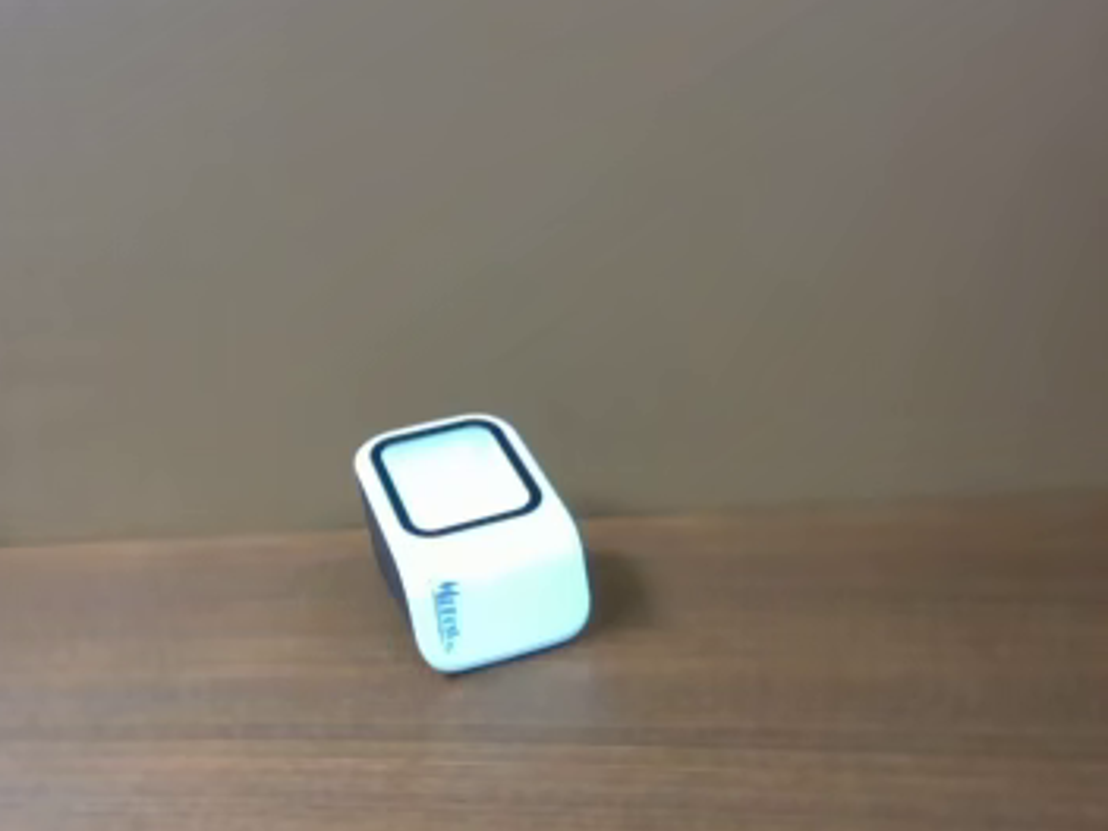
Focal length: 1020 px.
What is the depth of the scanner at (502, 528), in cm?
49.9
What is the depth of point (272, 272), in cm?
60.1
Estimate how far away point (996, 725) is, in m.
0.41
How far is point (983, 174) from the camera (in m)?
0.51
